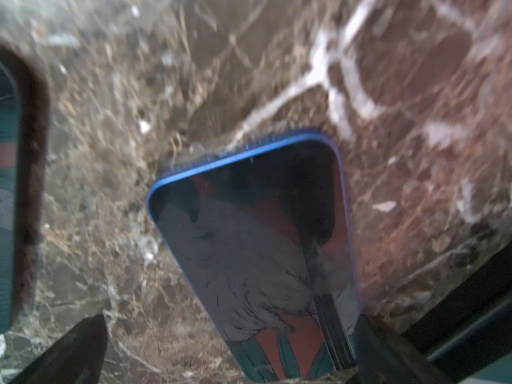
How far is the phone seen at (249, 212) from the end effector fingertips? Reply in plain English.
The gap between the jaw tips and the phone seen at (249, 212) is about 40 millimeters.
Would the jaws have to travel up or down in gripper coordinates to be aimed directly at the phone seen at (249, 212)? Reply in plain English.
In the end effector's frame, pointing straight at the phone seen at (249, 212) requires the gripper to move up.
